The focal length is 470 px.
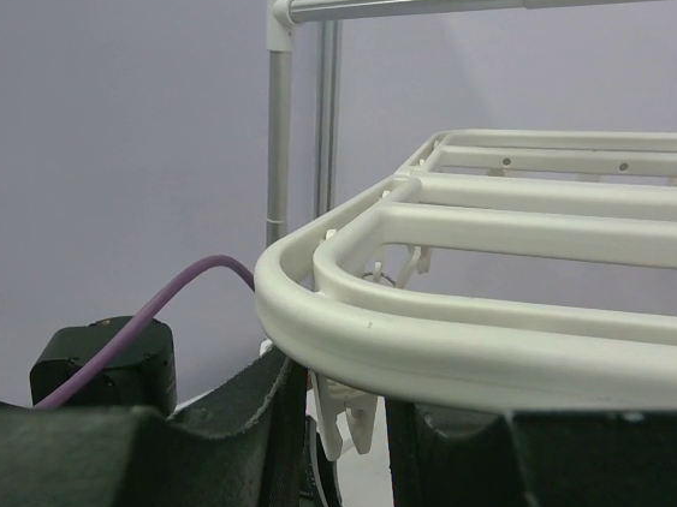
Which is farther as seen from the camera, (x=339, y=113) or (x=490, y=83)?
(x=339, y=113)

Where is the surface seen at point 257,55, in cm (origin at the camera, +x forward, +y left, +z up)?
(75.6, 12.8, 31.6)

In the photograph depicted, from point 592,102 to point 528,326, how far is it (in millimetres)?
612

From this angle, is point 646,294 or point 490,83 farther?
point 490,83

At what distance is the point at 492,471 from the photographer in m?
0.042

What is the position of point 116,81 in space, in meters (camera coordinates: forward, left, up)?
(0.629, 0.294, 0.228)

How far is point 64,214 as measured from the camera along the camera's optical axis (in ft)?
2.081

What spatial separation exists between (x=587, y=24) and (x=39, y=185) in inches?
28.10

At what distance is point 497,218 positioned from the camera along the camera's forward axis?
15.4 centimetres

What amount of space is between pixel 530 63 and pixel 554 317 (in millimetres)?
646

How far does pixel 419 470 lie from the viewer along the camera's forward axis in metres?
0.065

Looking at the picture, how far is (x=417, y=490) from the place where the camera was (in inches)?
2.60

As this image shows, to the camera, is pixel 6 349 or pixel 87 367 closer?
pixel 87 367

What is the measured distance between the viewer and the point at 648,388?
0.065 meters

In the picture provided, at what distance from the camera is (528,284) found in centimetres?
67.5

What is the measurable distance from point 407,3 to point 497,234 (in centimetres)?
21.7

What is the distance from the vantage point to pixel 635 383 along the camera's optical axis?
0.065 meters
